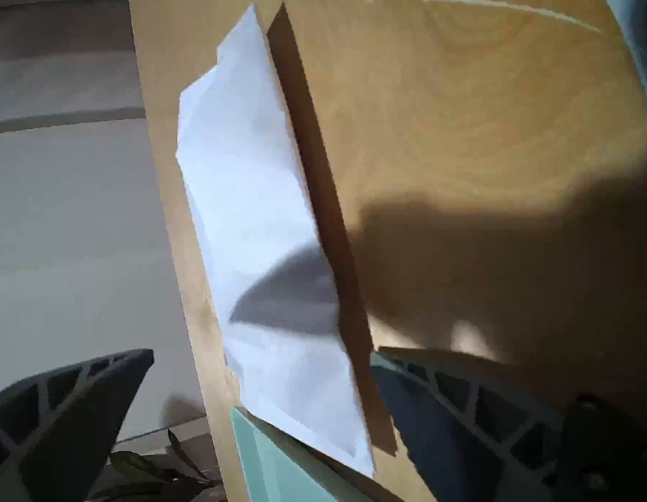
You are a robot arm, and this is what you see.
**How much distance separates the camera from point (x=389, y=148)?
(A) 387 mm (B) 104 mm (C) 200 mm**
B

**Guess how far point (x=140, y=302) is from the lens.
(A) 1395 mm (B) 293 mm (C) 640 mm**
A

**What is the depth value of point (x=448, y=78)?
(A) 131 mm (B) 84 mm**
B

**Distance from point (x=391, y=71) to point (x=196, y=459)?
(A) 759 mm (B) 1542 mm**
B

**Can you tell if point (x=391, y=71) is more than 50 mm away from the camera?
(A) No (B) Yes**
B

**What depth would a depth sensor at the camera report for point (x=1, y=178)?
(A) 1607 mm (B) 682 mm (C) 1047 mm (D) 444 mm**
C

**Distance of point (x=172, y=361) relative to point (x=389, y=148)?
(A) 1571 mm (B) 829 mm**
A

